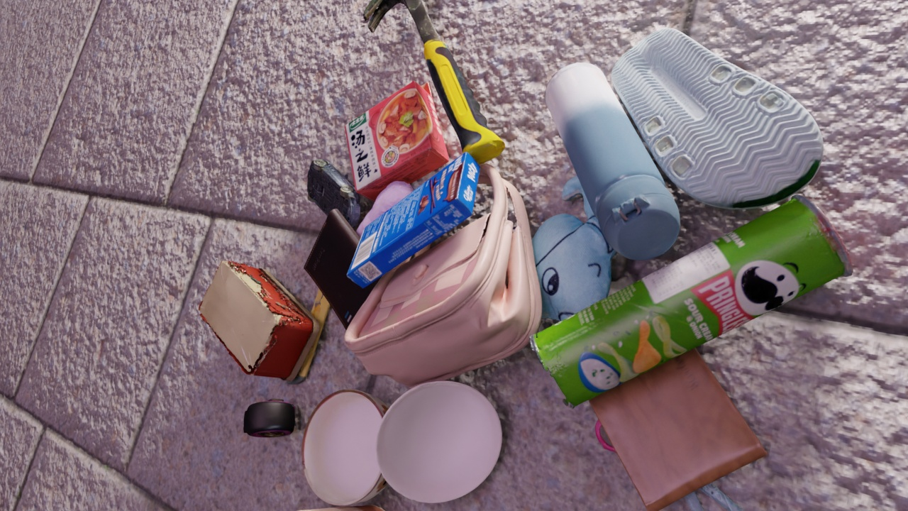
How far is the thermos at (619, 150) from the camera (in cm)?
58.0
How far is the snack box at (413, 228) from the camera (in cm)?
66.4
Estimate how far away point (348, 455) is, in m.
0.65
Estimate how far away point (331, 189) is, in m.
0.80
